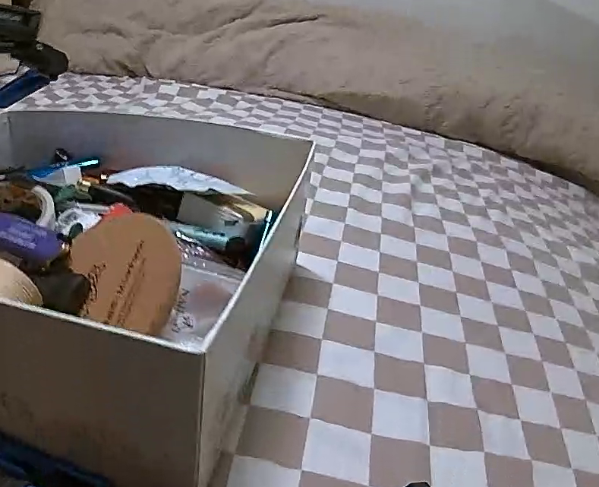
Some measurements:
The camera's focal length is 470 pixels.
Let me check the distance from the surface at (524,368) to the surface at (397,352). Answer in centimeters.
Answer: 11.9
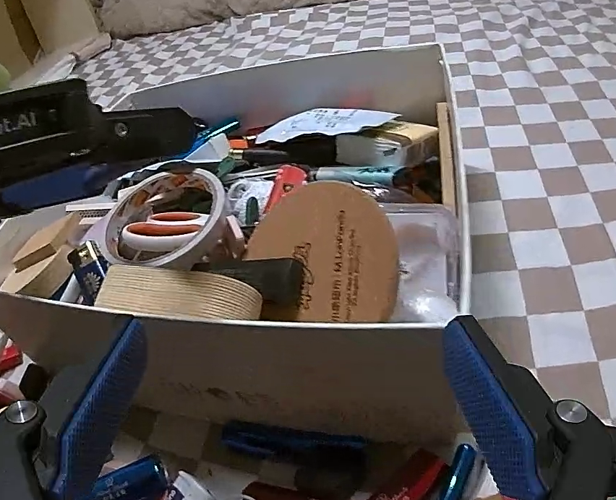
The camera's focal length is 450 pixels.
Let me check the distance from the surface at (89,180) to the surface at (84,306). Answer in centimeters.
Answer: 6.3
